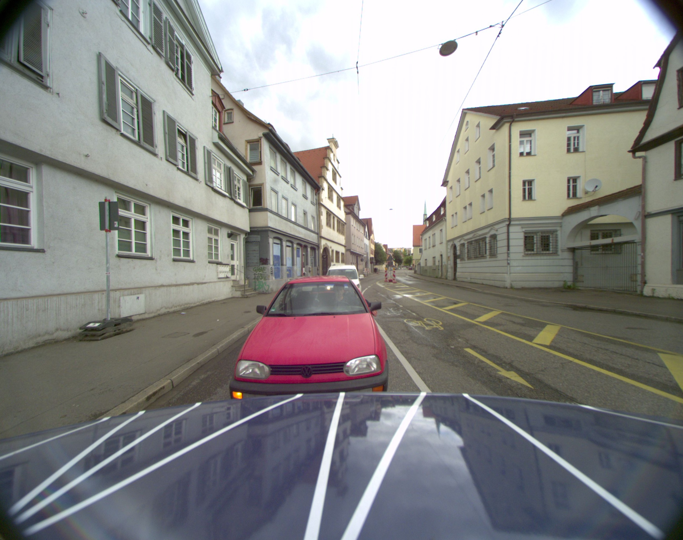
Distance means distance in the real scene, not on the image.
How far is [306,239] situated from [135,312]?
14832 millimetres

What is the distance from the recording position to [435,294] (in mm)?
14322

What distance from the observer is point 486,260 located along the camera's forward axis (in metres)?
18.5

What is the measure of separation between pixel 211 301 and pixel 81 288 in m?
5.00

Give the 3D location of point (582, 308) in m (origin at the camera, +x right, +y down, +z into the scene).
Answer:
(9.10, 1.37, 9.11)

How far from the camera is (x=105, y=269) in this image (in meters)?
5.82

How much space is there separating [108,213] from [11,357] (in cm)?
298

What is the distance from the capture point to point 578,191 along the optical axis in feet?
48.9

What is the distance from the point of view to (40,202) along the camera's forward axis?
458cm

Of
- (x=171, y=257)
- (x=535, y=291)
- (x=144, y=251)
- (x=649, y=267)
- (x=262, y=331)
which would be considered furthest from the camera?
(x=535, y=291)

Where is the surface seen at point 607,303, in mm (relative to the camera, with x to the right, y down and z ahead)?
(10814, 1269, 9811)

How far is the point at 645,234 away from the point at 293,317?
51.3ft

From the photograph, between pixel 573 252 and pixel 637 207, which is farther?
pixel 573 252

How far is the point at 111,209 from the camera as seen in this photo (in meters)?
5.17

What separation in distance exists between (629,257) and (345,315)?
67.0 ft

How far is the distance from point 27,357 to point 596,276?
24.0 metres

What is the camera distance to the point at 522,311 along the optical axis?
898 centimetres

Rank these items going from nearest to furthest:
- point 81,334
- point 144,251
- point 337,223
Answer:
point 81,334 → point 144,251 → point 337,223

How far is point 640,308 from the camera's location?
869 centimetres

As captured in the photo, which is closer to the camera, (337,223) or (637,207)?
(637,207)

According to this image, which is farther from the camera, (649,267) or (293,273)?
(293,273)

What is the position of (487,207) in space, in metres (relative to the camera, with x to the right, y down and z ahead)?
(10.77, -4.89, 17.90)

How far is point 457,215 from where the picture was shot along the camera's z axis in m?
24.4
